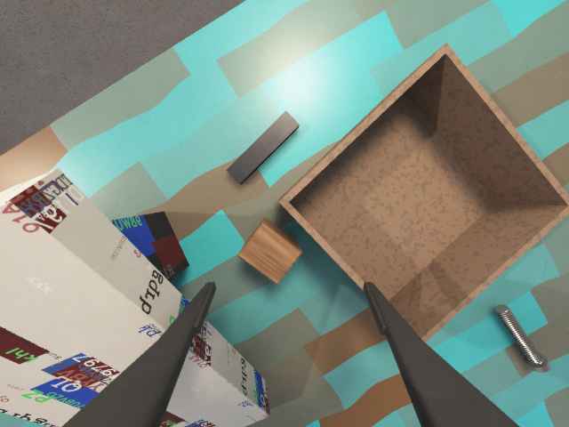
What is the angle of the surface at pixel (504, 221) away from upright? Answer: 0°
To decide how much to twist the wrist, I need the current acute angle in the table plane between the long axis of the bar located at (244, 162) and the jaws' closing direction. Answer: 44°
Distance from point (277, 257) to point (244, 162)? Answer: 3 inches
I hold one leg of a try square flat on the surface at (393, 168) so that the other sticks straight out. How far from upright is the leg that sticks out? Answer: 0°
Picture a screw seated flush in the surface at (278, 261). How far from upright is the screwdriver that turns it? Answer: 0°
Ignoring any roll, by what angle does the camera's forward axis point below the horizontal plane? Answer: 85°
